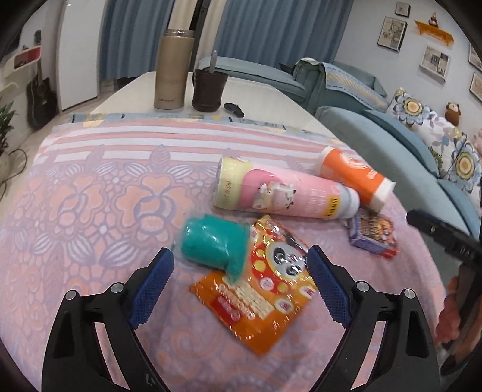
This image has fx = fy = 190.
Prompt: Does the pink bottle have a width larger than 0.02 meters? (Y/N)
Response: Y

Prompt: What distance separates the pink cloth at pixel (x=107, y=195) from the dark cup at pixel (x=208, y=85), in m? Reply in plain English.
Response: About 0.308 meters, straight-line.

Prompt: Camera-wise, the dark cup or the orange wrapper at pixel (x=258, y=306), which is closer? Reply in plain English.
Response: the orange wrapper

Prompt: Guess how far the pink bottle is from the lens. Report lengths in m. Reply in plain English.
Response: Looks like 0.161 meters.

